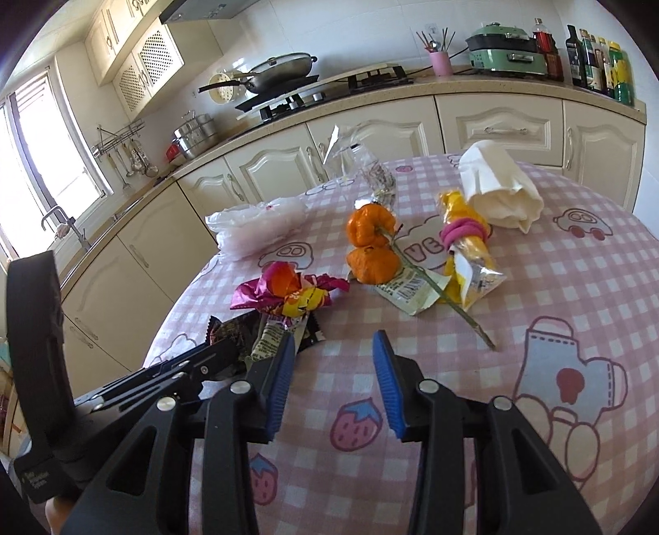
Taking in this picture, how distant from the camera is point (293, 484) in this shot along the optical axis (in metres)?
0.101

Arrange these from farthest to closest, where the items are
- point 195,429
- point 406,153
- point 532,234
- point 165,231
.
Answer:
point 165,231 → point 406,153 → point 532,234 → point 195,429

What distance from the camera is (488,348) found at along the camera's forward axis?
0.400 ft

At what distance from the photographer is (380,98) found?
580 mm

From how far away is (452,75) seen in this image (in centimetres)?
68.6

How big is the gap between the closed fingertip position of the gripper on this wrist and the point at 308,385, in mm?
39

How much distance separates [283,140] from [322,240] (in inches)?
27.37

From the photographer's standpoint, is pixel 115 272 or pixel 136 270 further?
pixel 136 270

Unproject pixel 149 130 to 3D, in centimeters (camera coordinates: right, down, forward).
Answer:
(-132.8, -105.5, 126.0)

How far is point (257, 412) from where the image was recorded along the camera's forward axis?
71 mm

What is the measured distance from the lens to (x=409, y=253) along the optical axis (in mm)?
199

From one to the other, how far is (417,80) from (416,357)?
0.896 metres

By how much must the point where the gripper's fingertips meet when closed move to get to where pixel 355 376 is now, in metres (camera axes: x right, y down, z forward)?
(0.013, 0.023, 0.012)

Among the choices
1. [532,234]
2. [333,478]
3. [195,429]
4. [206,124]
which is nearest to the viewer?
[195,429]

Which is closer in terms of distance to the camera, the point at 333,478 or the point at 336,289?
the point at 333,478

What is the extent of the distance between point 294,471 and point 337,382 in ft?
0.197

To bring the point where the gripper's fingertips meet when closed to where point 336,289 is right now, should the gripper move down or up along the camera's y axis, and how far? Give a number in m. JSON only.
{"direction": "up", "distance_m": 0.026}

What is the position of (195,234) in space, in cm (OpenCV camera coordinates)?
(-73.9, -22.3, 122.0)

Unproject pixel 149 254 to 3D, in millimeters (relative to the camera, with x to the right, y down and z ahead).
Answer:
(-862, -102, 973)

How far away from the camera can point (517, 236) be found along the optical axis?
0.550ft

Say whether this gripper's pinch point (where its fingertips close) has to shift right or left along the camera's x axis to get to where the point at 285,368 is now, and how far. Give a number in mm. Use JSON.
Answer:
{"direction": "left", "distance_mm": 20}

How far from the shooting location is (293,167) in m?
0.855

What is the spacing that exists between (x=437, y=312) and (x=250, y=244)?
193mm

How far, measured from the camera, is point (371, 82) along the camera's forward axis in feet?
2.538

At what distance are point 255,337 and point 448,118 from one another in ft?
2.378

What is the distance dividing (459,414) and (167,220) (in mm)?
1356

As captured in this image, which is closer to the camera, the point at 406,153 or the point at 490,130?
the point at 490,130
